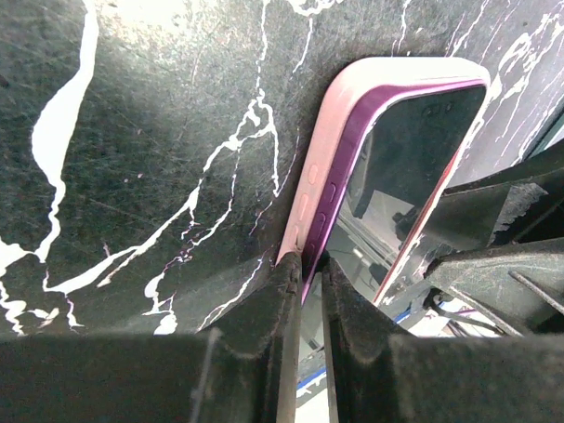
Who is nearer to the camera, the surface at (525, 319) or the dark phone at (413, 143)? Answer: The dark phone at (413, 143)
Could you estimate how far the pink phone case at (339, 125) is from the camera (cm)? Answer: 11.4cm
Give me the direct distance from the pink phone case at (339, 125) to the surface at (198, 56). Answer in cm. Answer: 4.5cm
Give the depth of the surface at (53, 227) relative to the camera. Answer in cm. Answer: 9.0cm
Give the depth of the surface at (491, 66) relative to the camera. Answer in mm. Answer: 175mm
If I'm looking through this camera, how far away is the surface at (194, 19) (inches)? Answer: 3.1in
